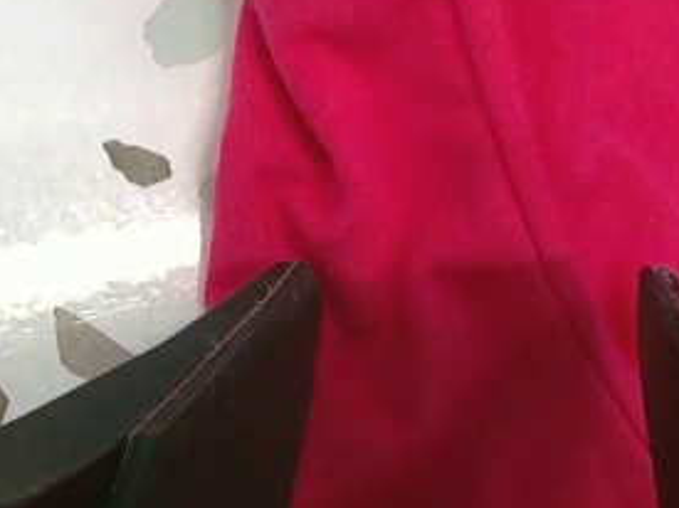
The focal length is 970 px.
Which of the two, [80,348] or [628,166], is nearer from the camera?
[80,348]

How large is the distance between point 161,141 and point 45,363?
3.6 centimetres

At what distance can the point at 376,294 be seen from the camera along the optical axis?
154 millimetres

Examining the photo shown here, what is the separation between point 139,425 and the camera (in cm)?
9.4

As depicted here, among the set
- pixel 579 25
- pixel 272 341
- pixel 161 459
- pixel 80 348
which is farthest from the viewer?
pixel 579 25

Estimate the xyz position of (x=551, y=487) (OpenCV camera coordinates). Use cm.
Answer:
(3.4, 3.7, 15.6)

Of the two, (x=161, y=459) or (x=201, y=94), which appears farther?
(x=201, y=94)

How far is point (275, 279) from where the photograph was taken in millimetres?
141

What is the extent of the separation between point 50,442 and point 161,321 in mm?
62

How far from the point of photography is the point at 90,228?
15.1 centimetres

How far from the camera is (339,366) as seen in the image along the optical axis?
0.15 meters

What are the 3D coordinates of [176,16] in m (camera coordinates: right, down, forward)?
(-0.026, -0.039, 0.160)

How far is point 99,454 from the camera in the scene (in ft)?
0.28

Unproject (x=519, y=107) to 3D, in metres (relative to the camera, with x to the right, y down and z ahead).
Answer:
(0.030, -0.024, 0.158)

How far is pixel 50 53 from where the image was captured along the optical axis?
0.500 feet

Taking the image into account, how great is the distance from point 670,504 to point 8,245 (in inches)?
3.80

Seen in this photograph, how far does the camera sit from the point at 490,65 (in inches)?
6.16

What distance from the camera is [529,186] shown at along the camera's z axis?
156mm

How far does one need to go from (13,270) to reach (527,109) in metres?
0.08

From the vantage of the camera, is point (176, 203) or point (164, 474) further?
point (176, 203)

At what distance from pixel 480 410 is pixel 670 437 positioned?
0.137 ft

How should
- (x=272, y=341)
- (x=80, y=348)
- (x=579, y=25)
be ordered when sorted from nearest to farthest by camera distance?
(x=272, y=341) < (x=80, y=348) < (x=579, y=25)

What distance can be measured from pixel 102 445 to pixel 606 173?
0.11 meters
